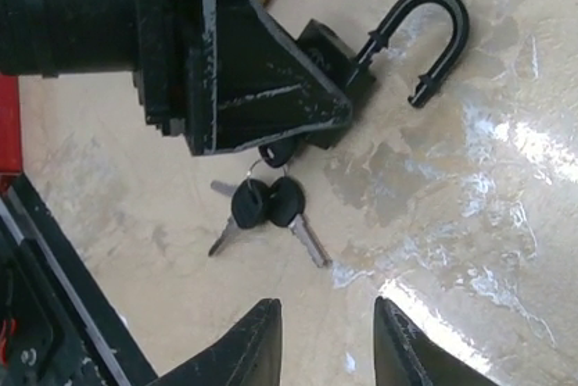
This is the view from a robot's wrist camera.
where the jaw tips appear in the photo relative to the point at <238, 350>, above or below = Above
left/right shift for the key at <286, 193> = Left by 0.024 m
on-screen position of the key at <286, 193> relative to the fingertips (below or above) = Above
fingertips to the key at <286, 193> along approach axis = 0.142 m
